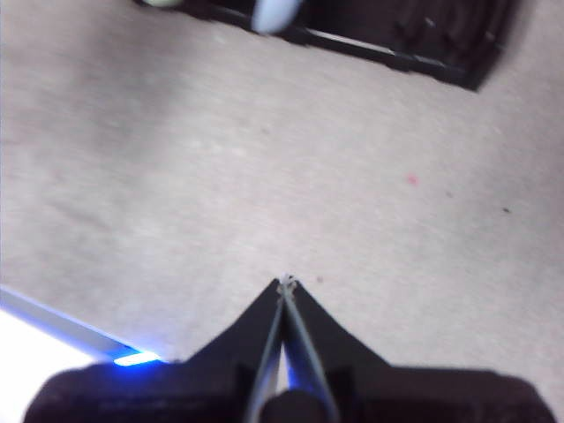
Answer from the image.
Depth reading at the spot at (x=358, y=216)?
~39.1 cm
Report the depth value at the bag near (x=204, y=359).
not in the image
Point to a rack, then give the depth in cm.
(x=406, y=34), 38.7 cm
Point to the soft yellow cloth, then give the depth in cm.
no soft yellow cloth in this image
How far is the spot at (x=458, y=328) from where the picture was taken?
~36.2 cm
